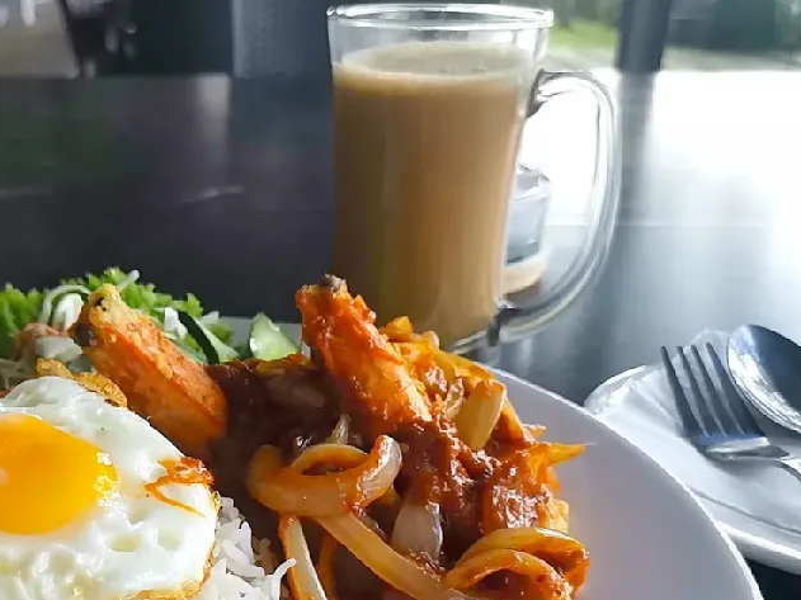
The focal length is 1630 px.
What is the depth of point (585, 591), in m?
0.418
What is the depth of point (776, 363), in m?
0.503
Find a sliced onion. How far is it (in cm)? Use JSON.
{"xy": [442, 582], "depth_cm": 41.4}
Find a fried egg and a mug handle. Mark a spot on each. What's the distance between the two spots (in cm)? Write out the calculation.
Fried egg: at (15, 518), depth ~ 37.6 cm
Mug handle: at (598, 209), depth ~ 54.9 cm
Offset across the image ~ 19.7 cm
Depth offset = 54.9 - 37.6 = 17.3 cm
Straight-line distance = sqrt(offset across the image**2 + depth offset**2) = sqrt(19.7**2 + 17.3**2) = 26.2 cm
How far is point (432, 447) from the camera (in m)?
0.430
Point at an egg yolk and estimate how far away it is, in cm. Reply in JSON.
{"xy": [19, 473], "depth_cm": 38.4}
